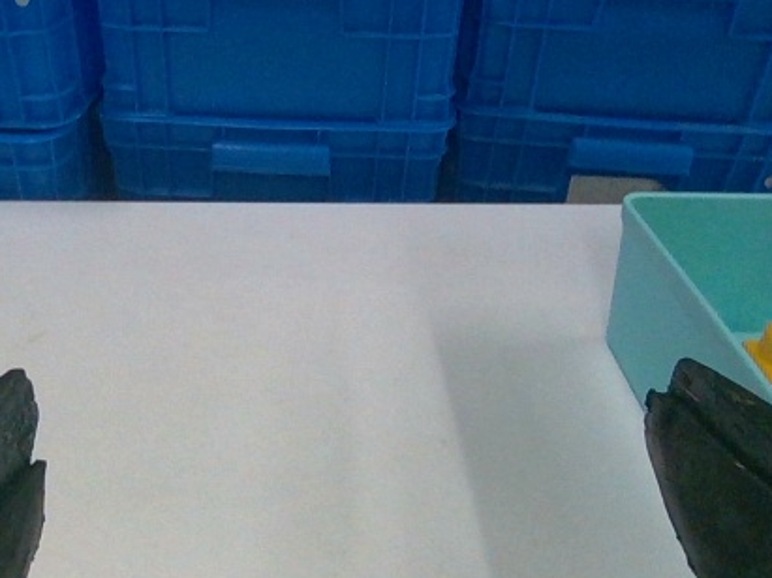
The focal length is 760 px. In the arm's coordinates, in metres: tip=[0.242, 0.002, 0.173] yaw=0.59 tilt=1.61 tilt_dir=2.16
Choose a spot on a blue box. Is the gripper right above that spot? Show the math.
Blue box: pixel (663, 284)
Where the gripper would land: below the picture
Gap right in the picture ≈ 0.189 m
Gap up in the picture ≈ 0.249 m
Picture right, in the arm's axes = (cos(yaw), sin(yaw)) = (cos(0.59), sin(0.59)) = (0.831, 0.556)
Picture up, in the arm's axes = (-sin(yaw), cos(yaw)) = (-0.556, 0.831)
Move = gap right × picture right + gap up × picture up = 0.189 × (0.831, 0.556) + 0.249 × (-0.556, 0.831) = (0.019, 0.312) m
Goal = tip + move = (0.242, 0.002) + (0.019, 0.312) = (0.261, 0.314) m
Length of the move = √(0.019² + 0.312²) = 0.313 m
Lined up (within 0.02 m)? 0.313 ≥ 0.02, so no
